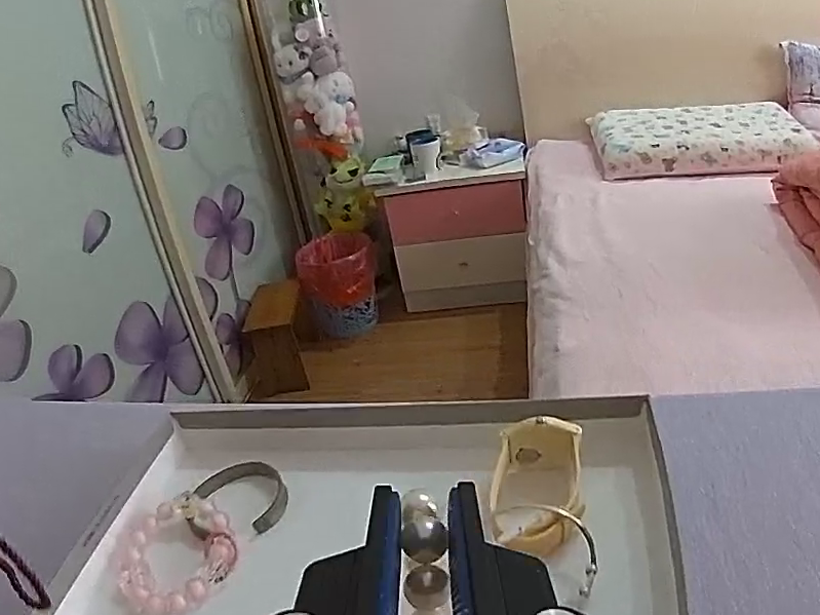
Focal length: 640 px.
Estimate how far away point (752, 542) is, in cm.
28.7
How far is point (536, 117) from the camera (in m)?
2.00
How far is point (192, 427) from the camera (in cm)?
43.3
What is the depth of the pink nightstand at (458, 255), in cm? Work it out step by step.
Actual size ≈ 46.6 cm
Endpoints: (449, 165), (463, 306)
Size in the image = √((463 - 449)² + (306 - 165)²) = 142 px
Depth = focal length × actual size / size in the image = 640 × 46.6 / 142 = 210.0 cm
